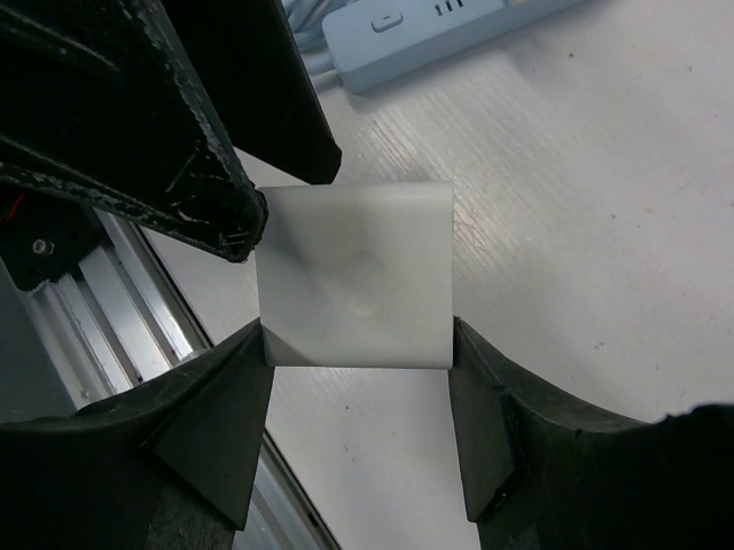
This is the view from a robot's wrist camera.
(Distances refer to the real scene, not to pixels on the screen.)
Straight-line distance, the point at [260, 406] to the point at [143, 205]: 67 mm.
Straight-line distance, the point at [275, 476] to the point at [47, 406]: 166 mm.
Straight-line distance, the point at [412, 386] to the point at [231, 500]: 163 mm.
Looking through the camera, the point at [143, 205] is about 84 mm away.
